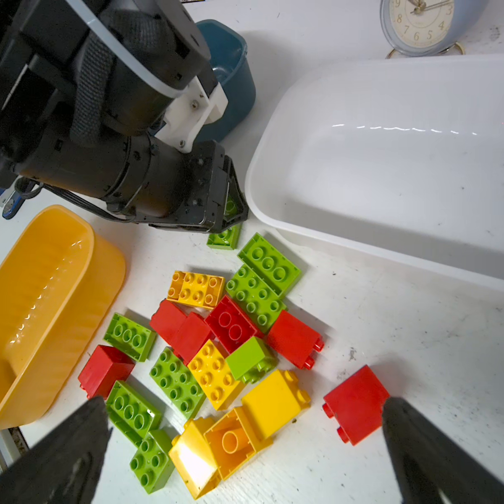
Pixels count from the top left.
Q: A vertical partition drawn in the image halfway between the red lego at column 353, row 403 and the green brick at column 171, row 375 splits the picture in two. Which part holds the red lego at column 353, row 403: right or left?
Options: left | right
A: right
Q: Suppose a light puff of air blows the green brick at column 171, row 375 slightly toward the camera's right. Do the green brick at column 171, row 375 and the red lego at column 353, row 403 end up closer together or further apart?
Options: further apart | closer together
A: closer together
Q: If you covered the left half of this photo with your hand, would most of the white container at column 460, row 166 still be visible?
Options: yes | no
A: yes
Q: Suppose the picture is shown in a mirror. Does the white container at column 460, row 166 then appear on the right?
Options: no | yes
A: no
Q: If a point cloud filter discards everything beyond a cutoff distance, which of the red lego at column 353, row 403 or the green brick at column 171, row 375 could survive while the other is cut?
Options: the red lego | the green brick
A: the red lego
